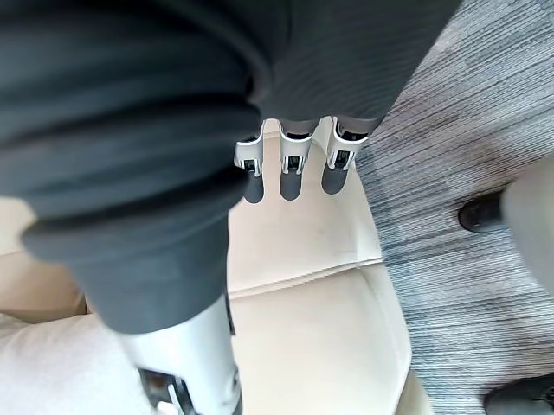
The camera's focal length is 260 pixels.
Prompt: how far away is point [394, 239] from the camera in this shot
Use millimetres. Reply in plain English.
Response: The z-distance from the camera to point [394, 239] is 560 mm.

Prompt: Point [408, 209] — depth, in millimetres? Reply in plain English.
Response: Point [408, 209] is at a depth of 546 mm.

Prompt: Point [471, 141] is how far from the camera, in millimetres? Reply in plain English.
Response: The camera is separated from point [471, 141] by 485 mm.

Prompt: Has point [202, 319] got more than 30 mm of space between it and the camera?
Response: Yes.

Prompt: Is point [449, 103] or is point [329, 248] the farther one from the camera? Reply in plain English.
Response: Of point [449, 103] and point [329, 248], the one farther from the camera is point [449, 103].

